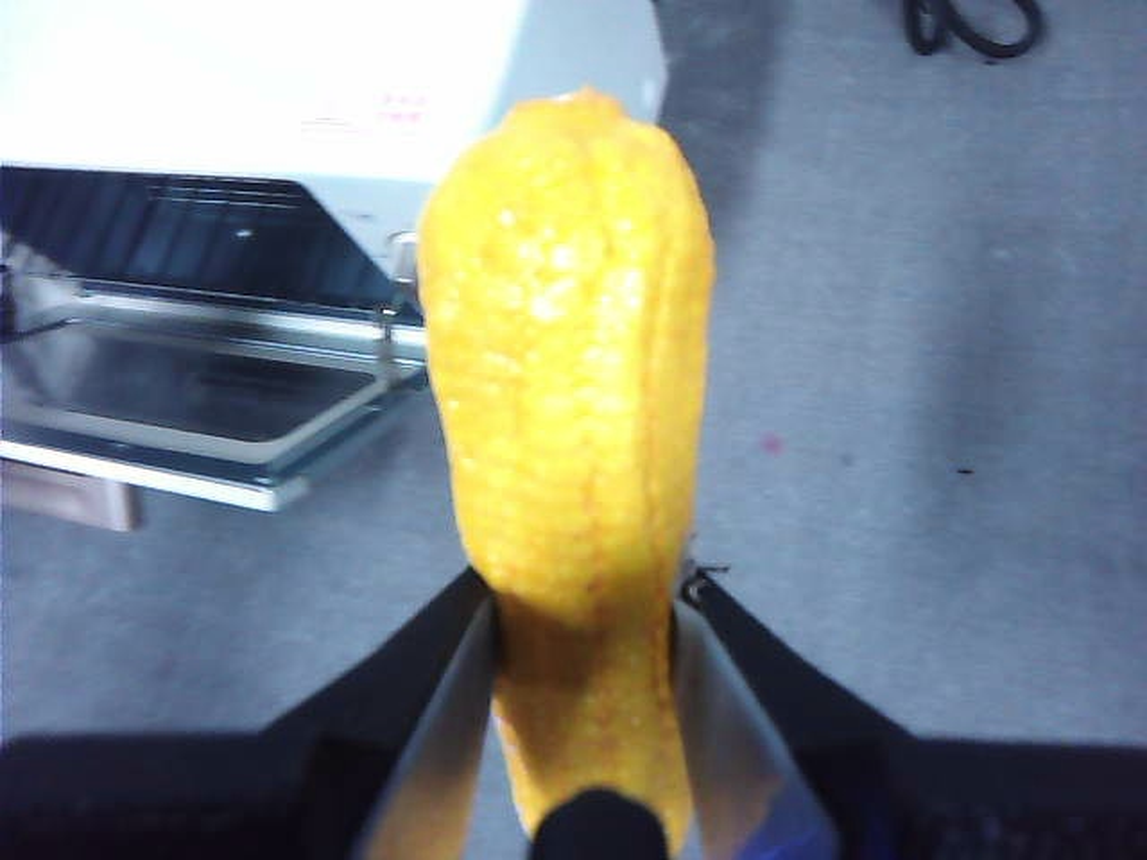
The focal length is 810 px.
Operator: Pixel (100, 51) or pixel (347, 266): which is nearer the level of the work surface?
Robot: pixel (347, 266)
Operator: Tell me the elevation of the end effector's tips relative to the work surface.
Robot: around 27.5 centimetres
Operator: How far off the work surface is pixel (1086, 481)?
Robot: around 0.0 centimetres
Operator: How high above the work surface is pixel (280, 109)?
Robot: around 20.6 centimetres
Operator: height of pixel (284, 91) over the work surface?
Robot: around 20.7 centimetres
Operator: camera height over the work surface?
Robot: around 40.6 centimetres
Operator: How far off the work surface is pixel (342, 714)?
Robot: around 33.0 centimetres
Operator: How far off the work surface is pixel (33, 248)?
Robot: around 8.5 centimetres
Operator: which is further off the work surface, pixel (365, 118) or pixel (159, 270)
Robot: pixel (365, 118)
